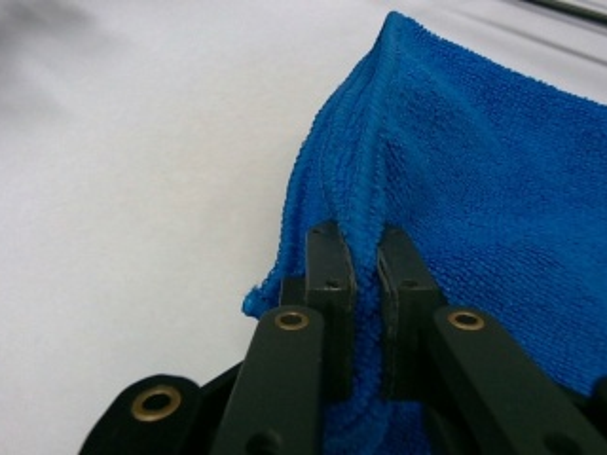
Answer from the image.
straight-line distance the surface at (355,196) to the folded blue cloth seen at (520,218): 6.6 centimeters
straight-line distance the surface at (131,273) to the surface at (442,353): 14.5 centimeters
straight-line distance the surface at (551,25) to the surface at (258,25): 16.0 centimeters
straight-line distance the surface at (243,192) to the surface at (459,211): 9.5 centimeters
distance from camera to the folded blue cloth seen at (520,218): 13.0 centimeters
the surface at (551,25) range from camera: 20.3 centimeters
